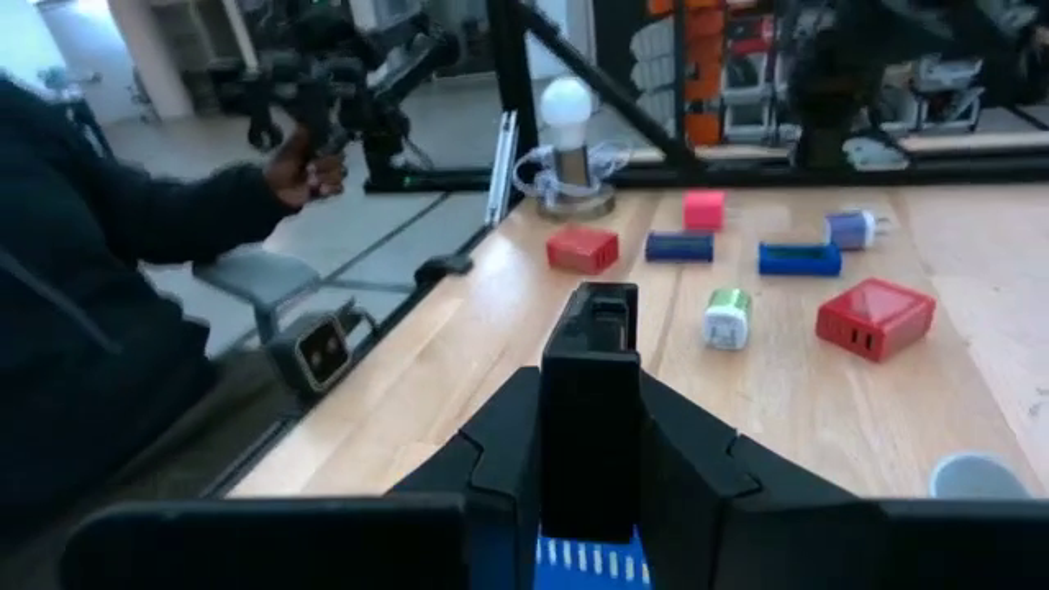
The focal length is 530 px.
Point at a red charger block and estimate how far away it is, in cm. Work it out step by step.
Position in the image: (876, 318)
Edge pixels: (826, 303), (922, 335)
Span in the image = √((922 − 826)² + (335 − 303)²) = 101 px
Real span ≈ 6.3 cm
Distance from the camera = focal length × real span ÷ span in the image = 530 × 6.3 ÷ 101 = 33.1 cm
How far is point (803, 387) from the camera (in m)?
0.328
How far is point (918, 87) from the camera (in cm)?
182.5
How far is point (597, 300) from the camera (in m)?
0.116
